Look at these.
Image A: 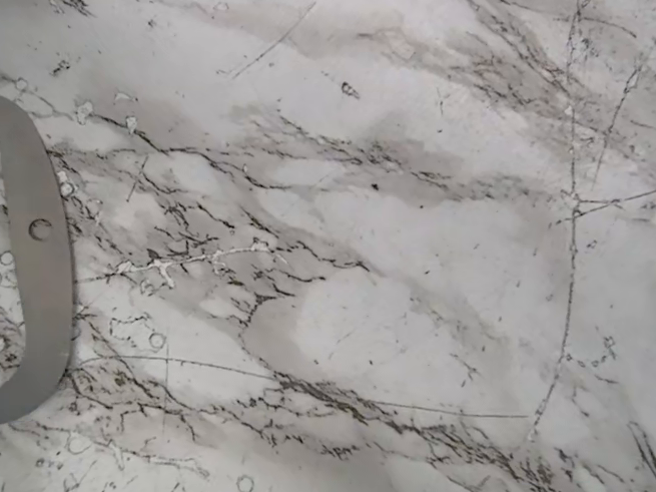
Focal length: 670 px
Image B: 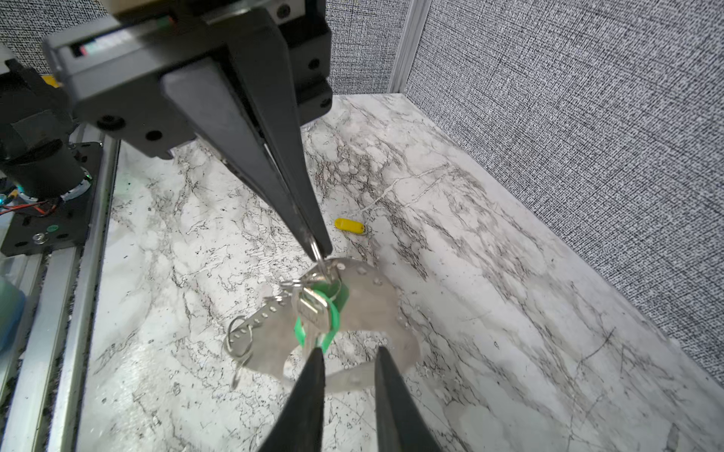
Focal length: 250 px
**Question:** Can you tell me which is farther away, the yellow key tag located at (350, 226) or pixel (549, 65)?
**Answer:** Pixel (549, 65)

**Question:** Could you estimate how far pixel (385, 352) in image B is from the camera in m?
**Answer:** 0.087 meters

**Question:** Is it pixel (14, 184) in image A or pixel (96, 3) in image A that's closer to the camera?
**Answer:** Pixel (14, 184) in image A

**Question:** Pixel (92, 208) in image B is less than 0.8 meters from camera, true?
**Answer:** Yes

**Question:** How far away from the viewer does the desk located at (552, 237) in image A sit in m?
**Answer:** 0.275 meters

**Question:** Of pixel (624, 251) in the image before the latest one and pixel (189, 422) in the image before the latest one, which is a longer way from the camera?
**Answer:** Pixel (624, 251) in the image before the latest one

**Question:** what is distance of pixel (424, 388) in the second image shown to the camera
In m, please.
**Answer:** 0.279 meters

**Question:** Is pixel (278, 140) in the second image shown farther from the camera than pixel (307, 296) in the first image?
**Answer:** No

